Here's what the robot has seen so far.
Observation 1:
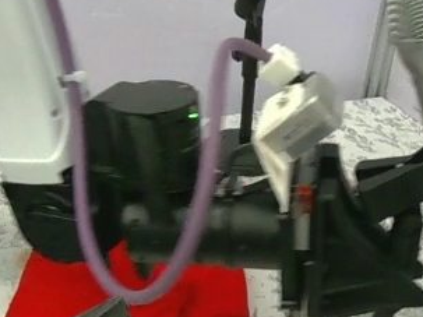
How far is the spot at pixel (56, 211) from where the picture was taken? roughly 0.415 meters
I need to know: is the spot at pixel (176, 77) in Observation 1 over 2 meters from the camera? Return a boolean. false
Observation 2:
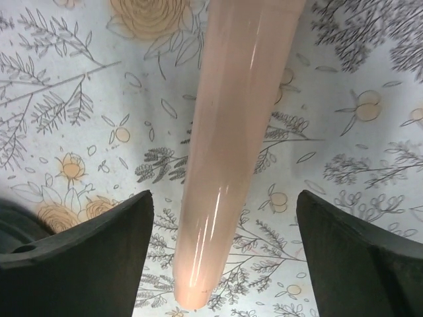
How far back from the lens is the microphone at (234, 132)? roughly 0.129 meters
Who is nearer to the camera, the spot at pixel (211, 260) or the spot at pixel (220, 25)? the spot at pixel (220, 25)
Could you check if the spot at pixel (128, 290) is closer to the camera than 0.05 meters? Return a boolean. false
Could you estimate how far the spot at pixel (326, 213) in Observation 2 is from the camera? roughly 0.105 meters
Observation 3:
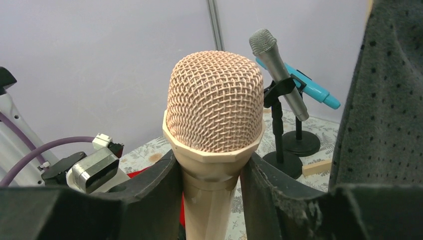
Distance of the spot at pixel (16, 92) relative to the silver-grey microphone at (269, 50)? roughly 0.681 meters
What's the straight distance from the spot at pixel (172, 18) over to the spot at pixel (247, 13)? roughly 0.278 meters
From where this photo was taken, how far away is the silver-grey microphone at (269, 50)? roughly 0.399 meters
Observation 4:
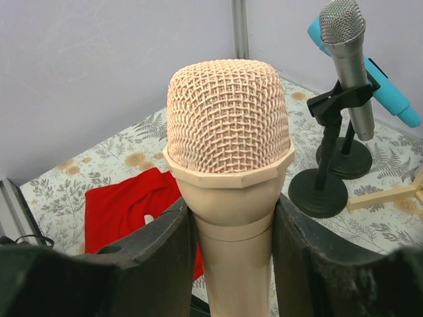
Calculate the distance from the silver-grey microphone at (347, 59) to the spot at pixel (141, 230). roughly 0.321 meters
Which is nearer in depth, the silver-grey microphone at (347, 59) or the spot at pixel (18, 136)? the silver-grey microphone at (347, 59)
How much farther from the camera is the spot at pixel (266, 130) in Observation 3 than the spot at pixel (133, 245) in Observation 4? 0.650 meters
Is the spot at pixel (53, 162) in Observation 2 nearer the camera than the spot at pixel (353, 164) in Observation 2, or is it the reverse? the spot at pixel (353, 164) in Observation 2
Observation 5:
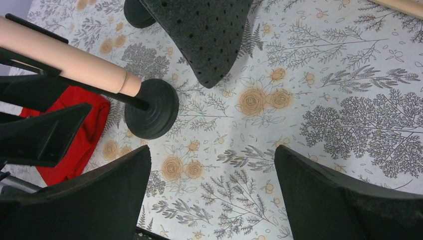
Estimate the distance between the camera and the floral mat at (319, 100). roughly 0.297 meters
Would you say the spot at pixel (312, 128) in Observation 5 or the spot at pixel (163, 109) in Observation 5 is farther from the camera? the spot at pixel (163, 109) in Observation 5
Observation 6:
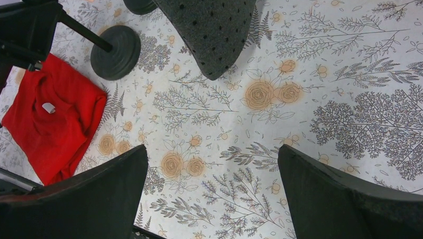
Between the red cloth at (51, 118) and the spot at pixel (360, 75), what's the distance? roughly 0.544 meters
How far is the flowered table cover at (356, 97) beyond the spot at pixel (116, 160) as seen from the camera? roughly 0.164 meters
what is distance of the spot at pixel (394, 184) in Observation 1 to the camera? roughly 0.351 meters
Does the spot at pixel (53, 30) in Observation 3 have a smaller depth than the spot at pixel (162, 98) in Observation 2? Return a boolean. false
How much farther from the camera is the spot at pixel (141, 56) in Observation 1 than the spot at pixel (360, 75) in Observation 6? 0.642 meters
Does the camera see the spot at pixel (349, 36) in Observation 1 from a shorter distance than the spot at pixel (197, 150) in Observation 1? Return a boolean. false
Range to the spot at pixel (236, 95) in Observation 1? roughly 1.011 meters
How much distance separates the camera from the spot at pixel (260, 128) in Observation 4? roughly 0.097 meters
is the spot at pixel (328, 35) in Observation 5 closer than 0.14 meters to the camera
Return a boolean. false
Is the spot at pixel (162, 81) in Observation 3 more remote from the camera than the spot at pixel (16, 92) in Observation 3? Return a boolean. true
